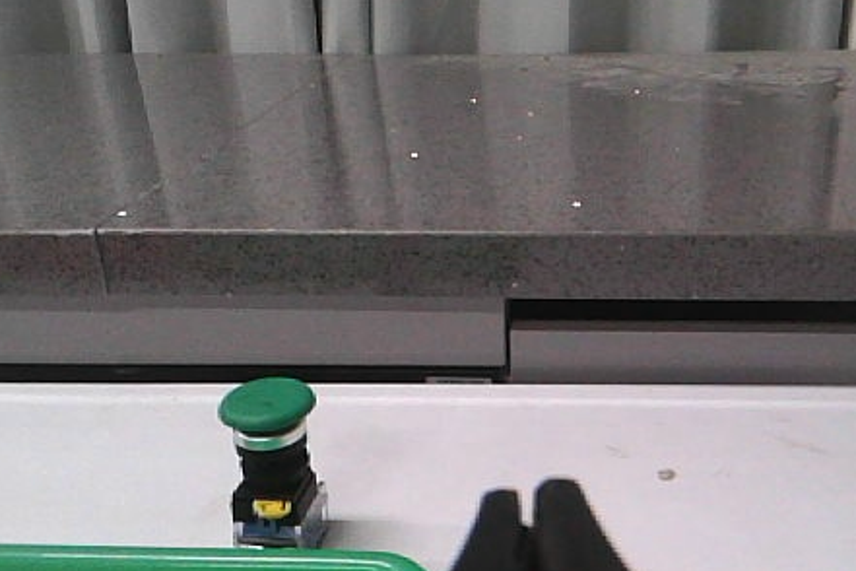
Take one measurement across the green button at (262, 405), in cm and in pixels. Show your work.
Real size: about 3.7 cm
Opposite edges: (220, 405), (313, 405)
Size in pixels = 313 - 220 = 93 px
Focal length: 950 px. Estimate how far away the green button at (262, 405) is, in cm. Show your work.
Depth = focal length * real size / size in pixels = 950 * 3.7 / 93 = 37.8 cm
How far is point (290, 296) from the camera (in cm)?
53.8
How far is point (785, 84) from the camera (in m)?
0.864
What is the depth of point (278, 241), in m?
0.523
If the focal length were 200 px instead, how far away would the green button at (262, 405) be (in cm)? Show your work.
Depth = focal length * real size / size in pixels = 200 * 3.7 / 93 = 8.0 cm
